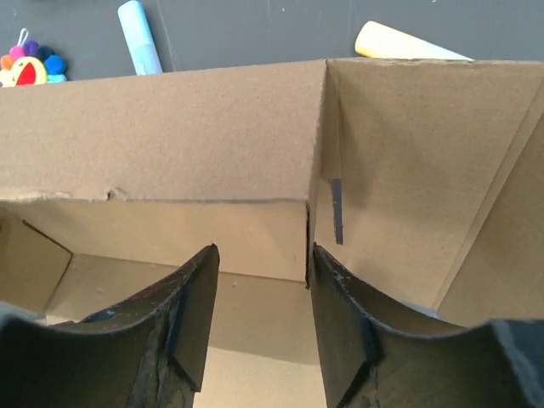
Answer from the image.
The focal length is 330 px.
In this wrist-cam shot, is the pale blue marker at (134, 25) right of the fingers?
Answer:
nope
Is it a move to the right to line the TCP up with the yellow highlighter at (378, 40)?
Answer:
yep
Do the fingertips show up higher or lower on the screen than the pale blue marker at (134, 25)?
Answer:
In the camera image, the fingertips appear lower than the pale blue marker at (134, 25).
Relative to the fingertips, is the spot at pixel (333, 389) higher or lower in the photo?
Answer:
In the photo, the spot at pixel (333, 389) appears lower than the fingertips.
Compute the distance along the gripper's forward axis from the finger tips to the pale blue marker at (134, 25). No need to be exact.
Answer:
Looking down the gripper's axis, the fingertips are behind the pale blue marker at (134, 25) by 23 centimeters.
